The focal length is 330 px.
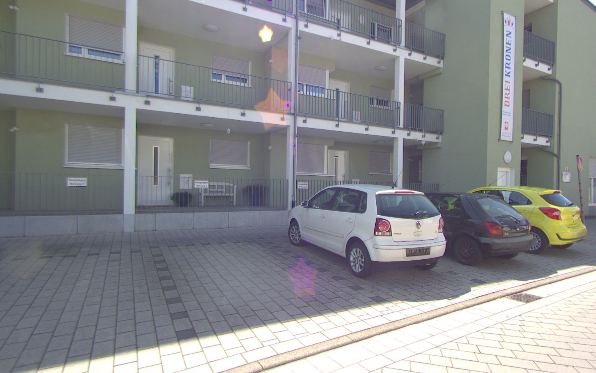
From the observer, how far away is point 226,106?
378 inches

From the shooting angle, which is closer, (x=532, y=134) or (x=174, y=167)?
(x=174, y=167)

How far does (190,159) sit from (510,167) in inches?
487

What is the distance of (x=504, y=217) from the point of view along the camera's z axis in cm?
608

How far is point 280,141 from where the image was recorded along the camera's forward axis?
12.2 meters

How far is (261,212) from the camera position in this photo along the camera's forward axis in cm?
1019

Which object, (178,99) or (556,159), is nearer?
(178,99)

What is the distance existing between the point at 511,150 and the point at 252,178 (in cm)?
1032

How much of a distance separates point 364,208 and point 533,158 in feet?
45.3

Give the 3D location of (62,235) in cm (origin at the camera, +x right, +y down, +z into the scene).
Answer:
(-518, 104, 722)

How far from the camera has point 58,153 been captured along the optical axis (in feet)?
29.8

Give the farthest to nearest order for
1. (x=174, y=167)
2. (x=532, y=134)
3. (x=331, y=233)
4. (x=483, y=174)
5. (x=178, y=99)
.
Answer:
(x=532, y=134)
(x=483, y=174)
(x=174, y=167)
(x=178, y=99)
(x=331, y=233)

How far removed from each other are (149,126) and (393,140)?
8.92m

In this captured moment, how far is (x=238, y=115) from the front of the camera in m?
9.79

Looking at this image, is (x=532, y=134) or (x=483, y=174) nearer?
(x=483, y=174)

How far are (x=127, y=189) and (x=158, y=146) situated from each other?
9.80 ft

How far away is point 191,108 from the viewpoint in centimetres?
919

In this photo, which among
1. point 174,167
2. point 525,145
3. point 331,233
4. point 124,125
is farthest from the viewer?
point 525,145

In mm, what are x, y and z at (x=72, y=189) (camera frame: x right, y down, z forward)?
(-6359, 81, 9263)

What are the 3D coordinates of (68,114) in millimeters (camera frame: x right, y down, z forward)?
(-6413, -1932, 9170)

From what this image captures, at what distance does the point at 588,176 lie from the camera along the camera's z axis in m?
17.0

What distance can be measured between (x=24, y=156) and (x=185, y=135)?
4346 mm

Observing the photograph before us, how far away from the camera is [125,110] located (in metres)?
8.41
